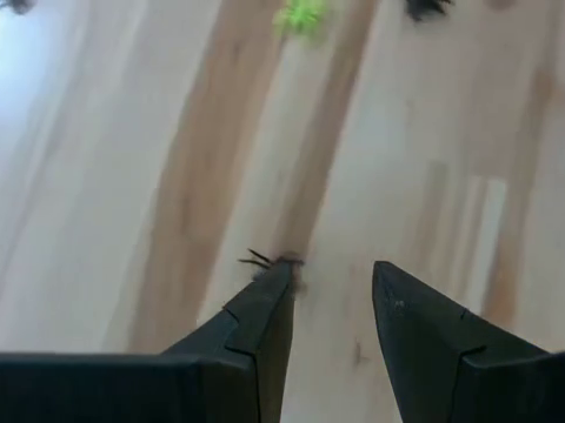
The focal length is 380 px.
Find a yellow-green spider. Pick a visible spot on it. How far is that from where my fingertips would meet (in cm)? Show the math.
Where the fingertips would meet: pixel (338, 281), depth ≈ 11.0 cm
Yellow-green spider: pixel (298, 18), depth ≈ 21.3 cm
Forward = object depth - fingertip depth = 21.3 - 11.0 = 10.3 cm
Right of the fingertips ≈ -1.3 cm
Down from the fingertips ≈ -13.0 cm
Distance = √(forward² + right² + down²) = √(10.3² + (-1.3)² + (-13.0)²) = 16.6 cm
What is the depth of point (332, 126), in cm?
20.2
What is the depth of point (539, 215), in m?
0.19
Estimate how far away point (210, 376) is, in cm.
3.6
